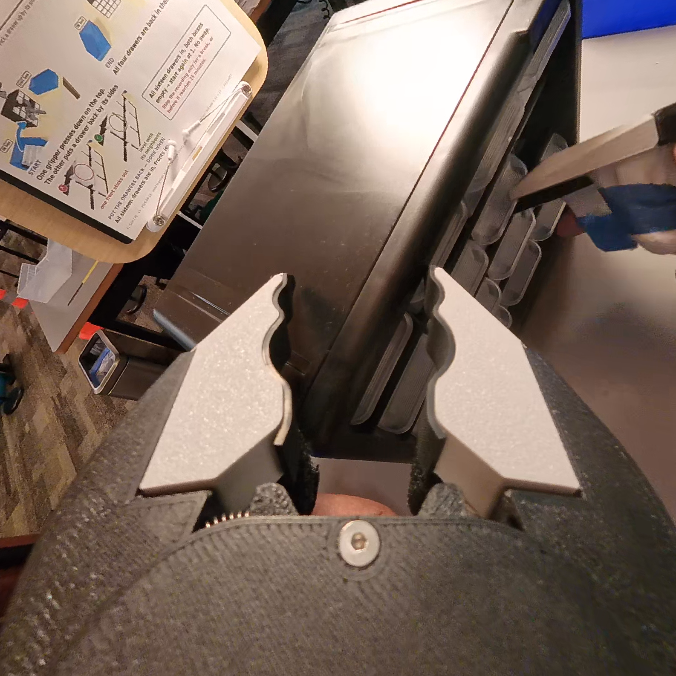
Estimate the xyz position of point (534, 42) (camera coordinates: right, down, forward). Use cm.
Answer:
(8.7, -13.0, 13.6)

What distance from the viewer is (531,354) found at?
0.290ft

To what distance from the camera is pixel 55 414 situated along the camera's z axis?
2.778m

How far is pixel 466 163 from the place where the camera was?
0.448 feet

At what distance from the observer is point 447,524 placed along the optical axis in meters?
0.054

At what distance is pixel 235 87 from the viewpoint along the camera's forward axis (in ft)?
1.319

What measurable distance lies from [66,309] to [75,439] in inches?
55.58

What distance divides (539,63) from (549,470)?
0.679 ft

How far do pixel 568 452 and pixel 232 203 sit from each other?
0.216 meters

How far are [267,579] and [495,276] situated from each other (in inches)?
8.86

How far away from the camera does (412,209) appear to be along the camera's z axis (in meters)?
0.136

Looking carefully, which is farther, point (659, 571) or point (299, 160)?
point (299, 160)

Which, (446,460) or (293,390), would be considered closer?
(446,460)

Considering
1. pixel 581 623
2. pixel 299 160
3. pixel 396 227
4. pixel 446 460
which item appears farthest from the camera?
pixel 299 160

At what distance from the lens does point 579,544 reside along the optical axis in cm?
5.4

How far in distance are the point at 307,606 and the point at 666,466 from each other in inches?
11.41

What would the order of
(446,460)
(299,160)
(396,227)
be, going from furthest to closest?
(299,160) → (396,227) → (446,460)

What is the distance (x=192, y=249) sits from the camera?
0.226 metres

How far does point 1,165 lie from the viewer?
33.4 cm

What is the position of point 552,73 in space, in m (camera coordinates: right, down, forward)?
(0.133, -0.164, 0.191)

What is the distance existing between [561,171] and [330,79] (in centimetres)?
14.6

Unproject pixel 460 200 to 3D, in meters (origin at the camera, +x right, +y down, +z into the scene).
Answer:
(0.054, -0.061, 0.143)

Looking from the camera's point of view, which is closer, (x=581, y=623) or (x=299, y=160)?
(x=581, y=623)
